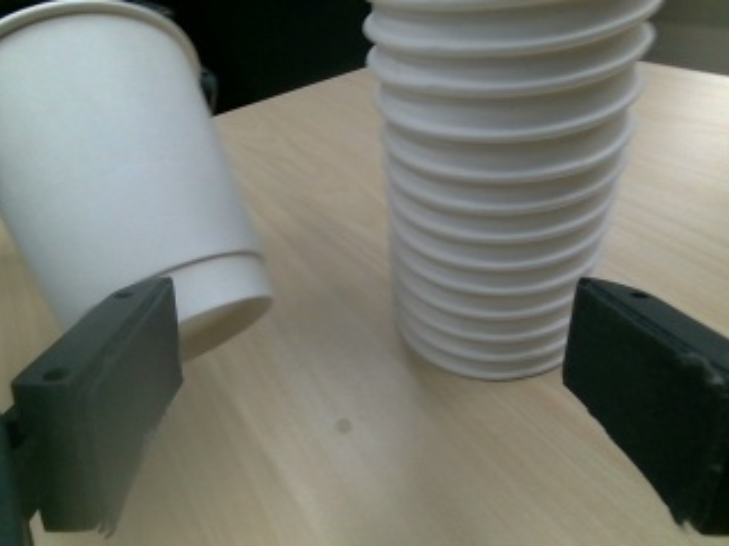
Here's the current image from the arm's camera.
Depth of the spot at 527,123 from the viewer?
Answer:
The camera is 14.5cm from the spot at 527,123.
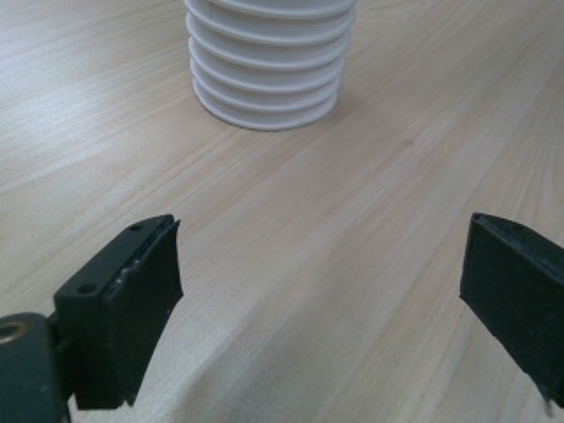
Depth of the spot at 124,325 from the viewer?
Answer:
The camera is 6.9cm from the spot at 124,325.
